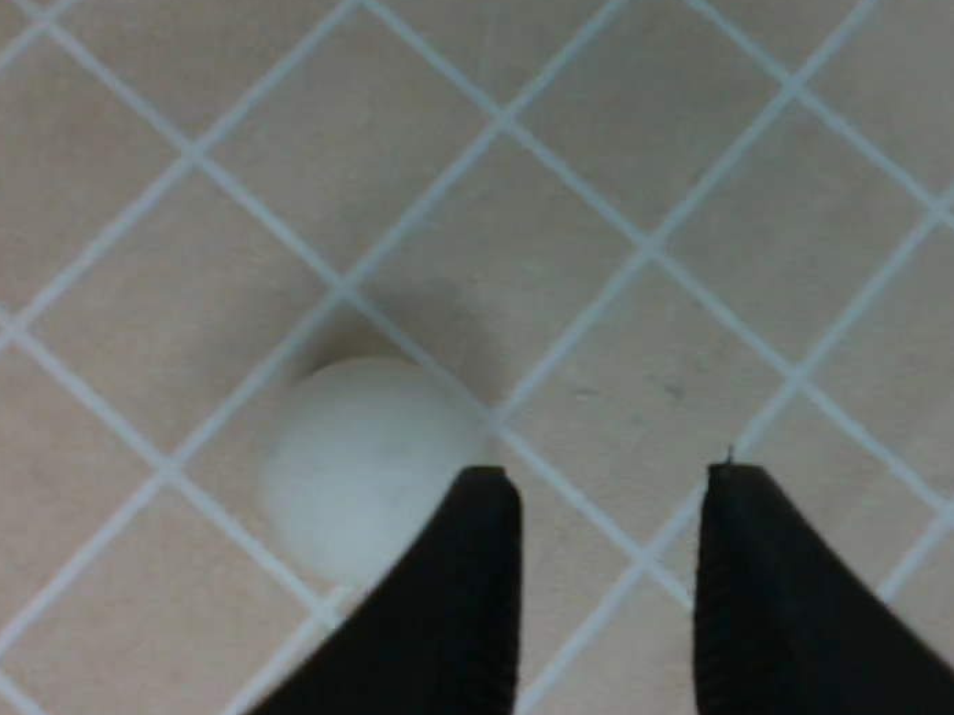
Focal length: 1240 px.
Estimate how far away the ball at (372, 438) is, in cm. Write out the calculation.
True size ≈ 3.9 cm
Edges: (275, 545), (433, 373)
Apparent size = √((433 − 275)² + (545 − 373)²) = 234 px
Depth = focal length × true size / apparent size = 1240 × 3.9 / 234 = 20.7 cm
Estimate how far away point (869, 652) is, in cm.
8.3
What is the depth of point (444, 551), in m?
0.10
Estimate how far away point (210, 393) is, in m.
0.24
